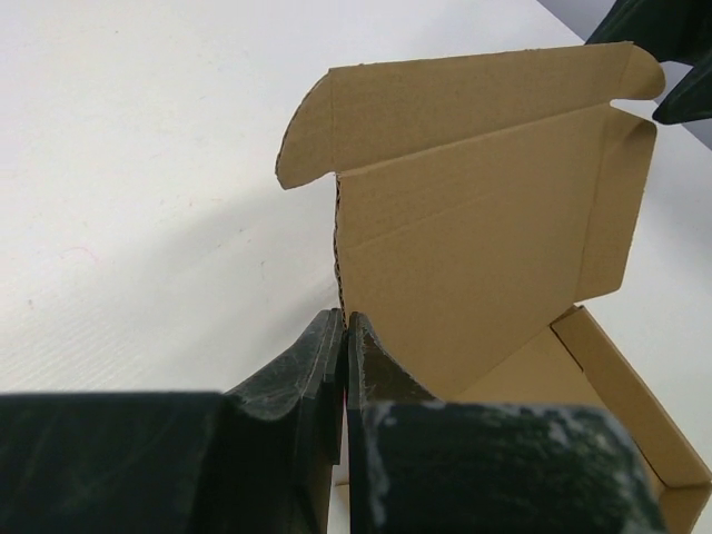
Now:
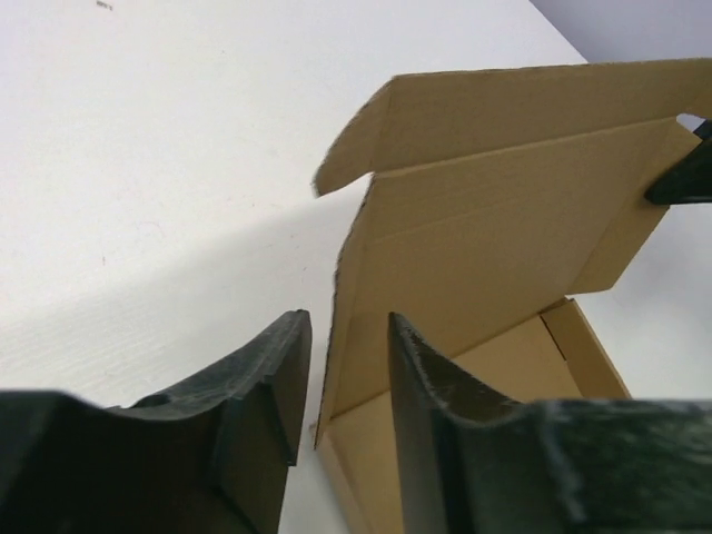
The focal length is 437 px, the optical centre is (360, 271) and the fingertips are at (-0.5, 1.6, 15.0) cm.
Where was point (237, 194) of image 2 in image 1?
[170, 194]
